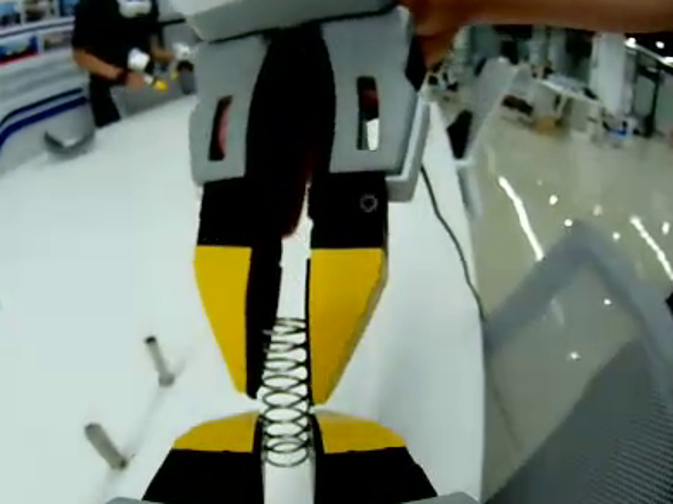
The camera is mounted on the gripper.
Comparing how far the surface at column 423, row 302 and the surface at column 323, row 266 are from the camera, the nearer is the surface at column 323, row 266.
Comparing how far the surface at column 378, row 411 and the surface at column 561, row 137 are from the camera, the nearer is the surface at column 378, row 411.
Comparing how far the surface at column 397, row 0 and the surface at column 35, row 361 are from the camera, the nearer is the surface at column 397, row 0.
From the viewpoint of this photo, the surface at column 523, row 42 is 496.8 cm away.
